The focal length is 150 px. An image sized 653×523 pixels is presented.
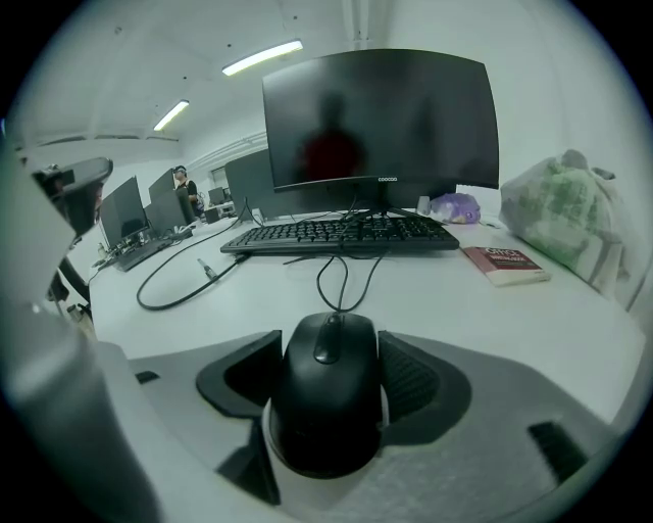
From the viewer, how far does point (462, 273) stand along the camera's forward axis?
167mm

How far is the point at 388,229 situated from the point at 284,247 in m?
0.181

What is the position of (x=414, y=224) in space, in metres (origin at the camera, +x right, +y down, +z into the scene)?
(0.157, -0.062, 0.253)

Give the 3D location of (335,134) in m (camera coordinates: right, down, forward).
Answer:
(0.018, -0.298, 0.310)

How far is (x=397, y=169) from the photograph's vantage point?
0.317 metres

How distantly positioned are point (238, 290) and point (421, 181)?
43.9cm

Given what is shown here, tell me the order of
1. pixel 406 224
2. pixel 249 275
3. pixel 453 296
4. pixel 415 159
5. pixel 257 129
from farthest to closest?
1. pixel 257 129
2. pixel 415 159
3. pixel 406 224
4. pixel 249 275
5. pixel 453 296

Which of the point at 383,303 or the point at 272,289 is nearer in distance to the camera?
the point at 383,303

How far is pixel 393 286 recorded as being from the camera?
6.68 inches

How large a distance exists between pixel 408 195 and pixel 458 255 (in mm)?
301

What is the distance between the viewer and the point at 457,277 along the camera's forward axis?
0.535 ft

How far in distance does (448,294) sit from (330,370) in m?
0.153

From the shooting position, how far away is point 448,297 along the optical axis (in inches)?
5.46

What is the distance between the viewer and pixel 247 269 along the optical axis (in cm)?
24.8

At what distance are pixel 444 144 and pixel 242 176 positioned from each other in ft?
2.075

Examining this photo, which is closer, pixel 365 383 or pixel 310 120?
pixel 365 383

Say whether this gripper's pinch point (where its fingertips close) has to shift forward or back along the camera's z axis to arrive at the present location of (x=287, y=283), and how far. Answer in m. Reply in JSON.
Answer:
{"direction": "forward", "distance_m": 0.093}

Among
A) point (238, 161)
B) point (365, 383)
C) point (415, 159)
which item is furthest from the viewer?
point (238, 161)

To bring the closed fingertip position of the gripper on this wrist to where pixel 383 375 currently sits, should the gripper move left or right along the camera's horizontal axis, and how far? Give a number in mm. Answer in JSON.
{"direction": "right", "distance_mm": 40}

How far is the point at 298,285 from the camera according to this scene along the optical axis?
19.3 cm

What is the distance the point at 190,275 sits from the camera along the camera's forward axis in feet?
0.829

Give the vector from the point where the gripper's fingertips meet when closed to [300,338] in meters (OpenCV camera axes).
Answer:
(-0.010, -0.004, -0.019)

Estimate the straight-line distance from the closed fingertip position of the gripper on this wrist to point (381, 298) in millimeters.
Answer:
82

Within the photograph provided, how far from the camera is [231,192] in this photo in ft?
1.720

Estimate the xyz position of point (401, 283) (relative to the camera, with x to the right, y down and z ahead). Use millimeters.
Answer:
(88, 30, 172)

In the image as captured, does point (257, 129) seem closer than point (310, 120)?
No

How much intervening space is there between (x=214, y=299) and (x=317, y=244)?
0.174 m
